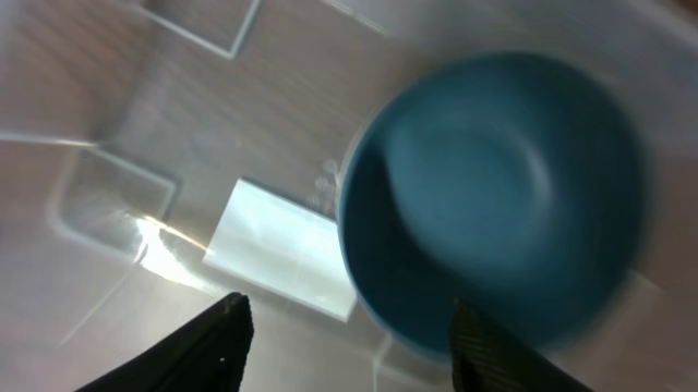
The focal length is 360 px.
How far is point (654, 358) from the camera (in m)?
0.329
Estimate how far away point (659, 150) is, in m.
0.294
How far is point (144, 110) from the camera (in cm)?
26.0
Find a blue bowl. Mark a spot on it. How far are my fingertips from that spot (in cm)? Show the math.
Where the fingertips would meet: at (345, 324), depth ≈ 9.5 cm
Blue bowl: at (493, 197), depth ≈ 24.2 cm
Ahead = object depth - fingertip depth = 24.2 - 9.5 = 14.7 cm
Right of the fingertips ≈ 10.1 cm
Down from the fingertips ≈ -3.3 cm
Total distance = √(ahead² + right² + down²) = √(14.7² + 10.1² + (-3.3)²) = 18.1 cm
